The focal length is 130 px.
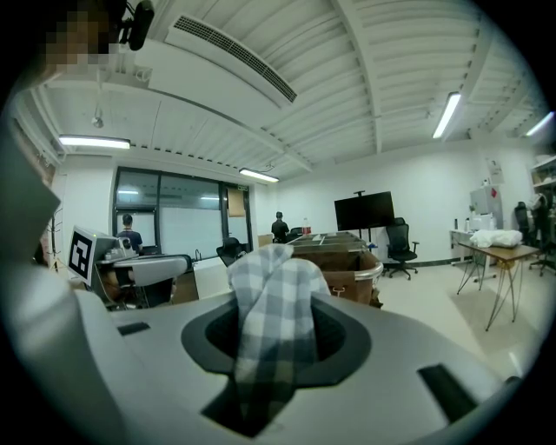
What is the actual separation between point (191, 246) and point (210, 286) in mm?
1226

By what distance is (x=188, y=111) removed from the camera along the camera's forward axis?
52.89 inches

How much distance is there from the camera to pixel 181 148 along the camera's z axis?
7.075 feet

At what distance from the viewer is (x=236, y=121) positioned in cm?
162.4

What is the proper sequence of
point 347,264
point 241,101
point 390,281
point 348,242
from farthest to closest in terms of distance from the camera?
point 390,281 > point 241,101 > point 348,242 > point 347,264

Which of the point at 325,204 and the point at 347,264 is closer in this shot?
the point at 347,264

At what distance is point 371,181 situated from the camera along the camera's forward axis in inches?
105.02

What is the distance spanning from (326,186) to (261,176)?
1.76m

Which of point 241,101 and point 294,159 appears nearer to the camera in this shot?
point 241,101

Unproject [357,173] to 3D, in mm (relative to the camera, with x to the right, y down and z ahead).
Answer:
(1994, -1204, 2867)

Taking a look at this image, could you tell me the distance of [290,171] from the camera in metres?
3.85

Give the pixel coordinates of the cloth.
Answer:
[274,300]

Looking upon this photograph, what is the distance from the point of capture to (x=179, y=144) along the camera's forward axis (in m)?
2.03

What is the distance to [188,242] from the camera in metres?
2.81

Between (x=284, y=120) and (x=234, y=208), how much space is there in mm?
2815

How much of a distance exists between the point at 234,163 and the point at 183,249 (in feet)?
8.27

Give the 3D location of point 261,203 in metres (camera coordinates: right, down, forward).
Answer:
(-0.513, -0.588, 4.269)

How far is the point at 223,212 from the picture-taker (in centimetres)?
362.9
